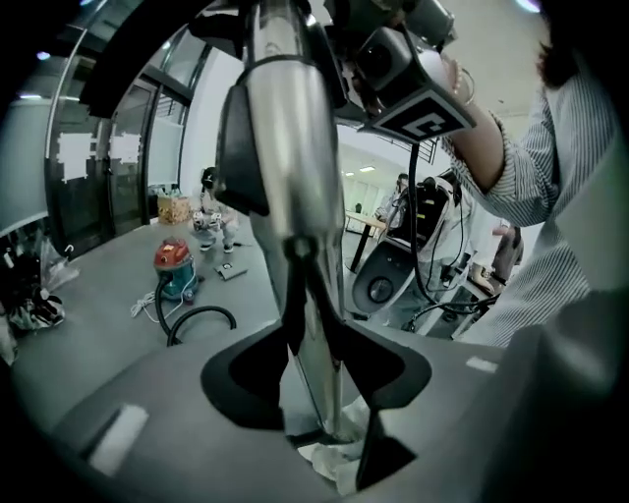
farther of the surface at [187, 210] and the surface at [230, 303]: The surface at [187, 210].
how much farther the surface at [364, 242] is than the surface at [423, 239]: 1.28 meters.
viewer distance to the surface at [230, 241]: 1.68 meters.
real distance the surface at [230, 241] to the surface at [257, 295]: 0.85 meters.
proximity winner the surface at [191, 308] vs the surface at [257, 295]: The surface at [191, 308].
